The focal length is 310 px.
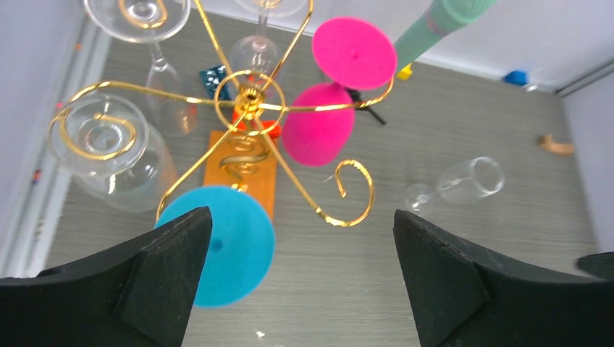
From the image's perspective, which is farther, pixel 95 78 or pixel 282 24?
pixel 282 24

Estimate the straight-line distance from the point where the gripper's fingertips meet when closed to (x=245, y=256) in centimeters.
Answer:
6.8

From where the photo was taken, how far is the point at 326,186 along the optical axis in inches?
23.41

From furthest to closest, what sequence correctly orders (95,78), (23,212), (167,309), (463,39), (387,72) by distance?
1. (463,39)
2. (95,78)
3. (23,212)
4. (387,72)
5. (167,309)

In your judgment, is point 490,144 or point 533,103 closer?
point 490,144

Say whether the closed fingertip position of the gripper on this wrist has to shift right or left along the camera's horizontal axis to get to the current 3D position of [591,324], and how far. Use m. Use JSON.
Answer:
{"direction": "right", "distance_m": 0.049}

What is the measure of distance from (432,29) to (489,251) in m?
0.291

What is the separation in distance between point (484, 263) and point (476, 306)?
0.035ft

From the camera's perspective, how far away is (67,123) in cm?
19.7

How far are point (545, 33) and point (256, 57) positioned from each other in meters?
0.736

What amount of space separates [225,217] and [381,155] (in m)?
0.496

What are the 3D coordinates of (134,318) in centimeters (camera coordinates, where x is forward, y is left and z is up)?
(8.3, 4.6, -3.9)

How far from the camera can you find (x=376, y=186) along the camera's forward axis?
0.621 metres

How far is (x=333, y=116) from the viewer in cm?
32.9

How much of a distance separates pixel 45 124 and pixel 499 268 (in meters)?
0.650

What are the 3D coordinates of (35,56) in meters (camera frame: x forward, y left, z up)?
(0.511, 0.447, 0.195)

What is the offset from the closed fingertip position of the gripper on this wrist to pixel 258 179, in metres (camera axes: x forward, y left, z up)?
(0.394, 0.080, 0.009)

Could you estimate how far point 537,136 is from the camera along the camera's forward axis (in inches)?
30.86

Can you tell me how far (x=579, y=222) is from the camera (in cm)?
73.3

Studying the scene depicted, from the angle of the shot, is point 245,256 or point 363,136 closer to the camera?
point 245,256

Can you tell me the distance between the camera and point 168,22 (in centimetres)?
23.2

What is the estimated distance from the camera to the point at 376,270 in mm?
570

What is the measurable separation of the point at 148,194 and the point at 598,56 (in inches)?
41.33

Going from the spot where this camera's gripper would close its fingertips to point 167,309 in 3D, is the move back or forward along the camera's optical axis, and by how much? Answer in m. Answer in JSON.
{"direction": "back", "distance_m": 0.047}

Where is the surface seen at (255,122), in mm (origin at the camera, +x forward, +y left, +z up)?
(266, 44, 44)

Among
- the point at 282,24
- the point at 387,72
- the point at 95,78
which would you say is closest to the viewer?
the point at 387,72

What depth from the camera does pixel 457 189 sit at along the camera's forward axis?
20.09 inches
